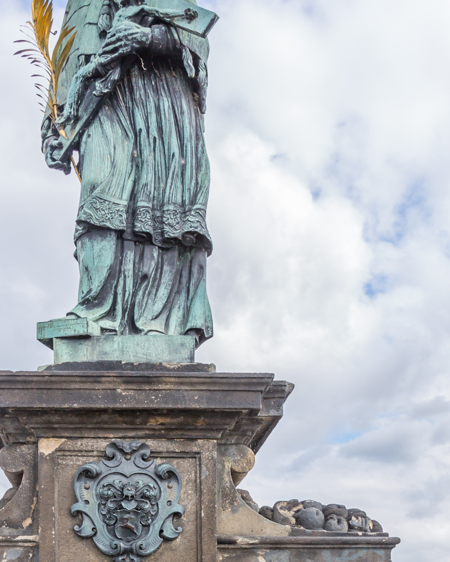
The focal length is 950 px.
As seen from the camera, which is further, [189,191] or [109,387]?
[189,191]

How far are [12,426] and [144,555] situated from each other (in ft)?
4.02

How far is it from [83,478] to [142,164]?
96.8 inches

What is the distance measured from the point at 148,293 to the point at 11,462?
1605 mm

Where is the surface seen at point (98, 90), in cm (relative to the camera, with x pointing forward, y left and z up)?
(725, 96, 144)

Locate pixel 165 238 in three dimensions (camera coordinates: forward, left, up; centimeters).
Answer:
(708, 44, 31)

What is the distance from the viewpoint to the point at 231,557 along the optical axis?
6259 mm

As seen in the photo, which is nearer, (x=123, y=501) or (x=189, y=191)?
(x=123, y=501)

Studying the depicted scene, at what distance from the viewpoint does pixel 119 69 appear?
24.0ft

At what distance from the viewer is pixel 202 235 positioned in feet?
23.4

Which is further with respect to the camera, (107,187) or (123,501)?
(107,187)

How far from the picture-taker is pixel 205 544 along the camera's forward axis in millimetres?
6136

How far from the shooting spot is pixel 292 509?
261 inches

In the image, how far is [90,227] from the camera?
708 cm

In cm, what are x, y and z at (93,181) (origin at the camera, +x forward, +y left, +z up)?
(715, 98, 75)

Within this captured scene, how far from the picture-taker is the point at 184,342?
6.74 m

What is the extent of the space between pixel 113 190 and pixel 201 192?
667 millimetres

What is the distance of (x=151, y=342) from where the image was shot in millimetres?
6689

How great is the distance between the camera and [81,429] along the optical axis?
617cm

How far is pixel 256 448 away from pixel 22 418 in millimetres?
2168

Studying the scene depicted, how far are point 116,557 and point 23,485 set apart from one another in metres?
0.80
